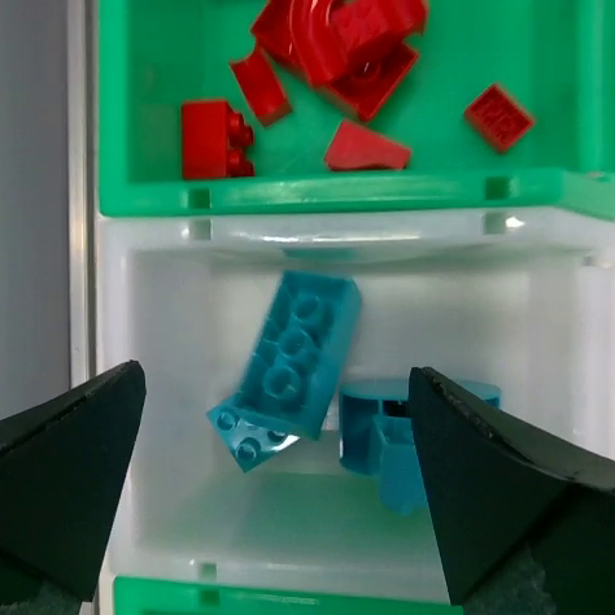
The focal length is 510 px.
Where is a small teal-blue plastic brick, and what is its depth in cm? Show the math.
Pixel: (295, 366)
Edge pixels: (272, 430), (326, 276)
Size in the image = sqrt((326 - 272)^2 + (430 - 276)^2) = 163 px
True size ≈ 6.6 cm
Distance from the camera = focal length * true size / size in the image = 510 * 6.6 / 163 = 20.7 cm
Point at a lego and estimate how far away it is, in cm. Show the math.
Pixel: (258, 81)
Edge pixels: (246, 57), (278, 120)
Size in the image = sqrt((278 - 246)^2 + (120 - 57)^2) = 71 px
True size ≈ 3.0 cm
Distance from the camera = focal length * true size / size in the image = 510 * 3.0 / 71 = 21.5 cm
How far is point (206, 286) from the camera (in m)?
0.24
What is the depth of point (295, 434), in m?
0.20
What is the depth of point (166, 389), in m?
0.19
